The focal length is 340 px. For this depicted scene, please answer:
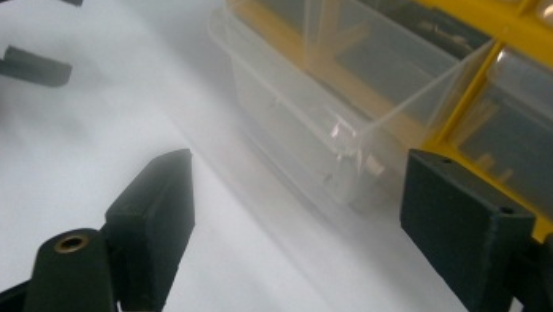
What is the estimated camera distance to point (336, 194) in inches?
8.98

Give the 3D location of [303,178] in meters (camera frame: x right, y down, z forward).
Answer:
(0.019, 0.016, 0.249)

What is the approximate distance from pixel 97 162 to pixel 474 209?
254mm

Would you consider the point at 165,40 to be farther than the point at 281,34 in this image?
Yes

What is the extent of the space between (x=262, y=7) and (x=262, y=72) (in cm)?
7.1

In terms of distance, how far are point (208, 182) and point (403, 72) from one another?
14.9 centimetres

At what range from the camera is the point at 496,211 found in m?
0.069

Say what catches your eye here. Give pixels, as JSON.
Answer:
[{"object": "clear drawer", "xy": [327, 87]}]

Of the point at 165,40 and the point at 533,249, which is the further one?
the point at 165,40

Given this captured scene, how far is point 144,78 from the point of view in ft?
1.008

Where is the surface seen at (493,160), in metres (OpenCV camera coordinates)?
(0.133, 0.003, 0.214)

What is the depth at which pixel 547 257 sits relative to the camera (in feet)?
0.210

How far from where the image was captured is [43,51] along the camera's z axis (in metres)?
0.326

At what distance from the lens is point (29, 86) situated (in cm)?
29.8

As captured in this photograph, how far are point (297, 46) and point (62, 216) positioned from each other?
0.720ft

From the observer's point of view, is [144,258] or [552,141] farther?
[552,141]

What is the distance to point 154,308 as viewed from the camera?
0.071 m

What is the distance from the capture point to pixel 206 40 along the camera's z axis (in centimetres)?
33.8
